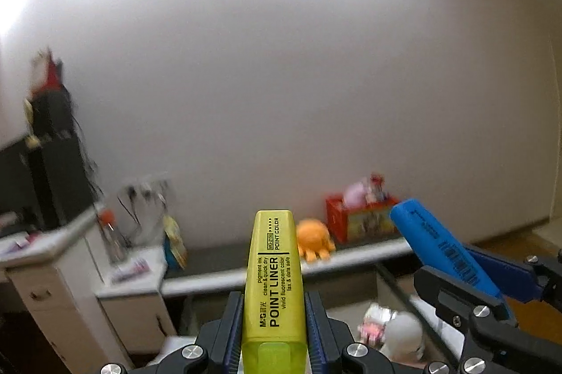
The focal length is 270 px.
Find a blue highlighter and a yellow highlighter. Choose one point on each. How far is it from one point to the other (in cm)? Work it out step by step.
Blue highlighter: pixel (447, 256), depth ~ 10.3 cm
Yellow highlighter: pixel (274, 292), depth ~ 11.2 cm
Offset across the image ~ 7.8 cm
Depth offset = 11.2 - 10.3 = 0.9 cm
Distance = sqrt(offset across the image**2 + depth offset**2) = sqrt(7.8**2 + 0.9**2) = 7.9 cm
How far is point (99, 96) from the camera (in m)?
1.001
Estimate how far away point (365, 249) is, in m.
1.135
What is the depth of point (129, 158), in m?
1.141
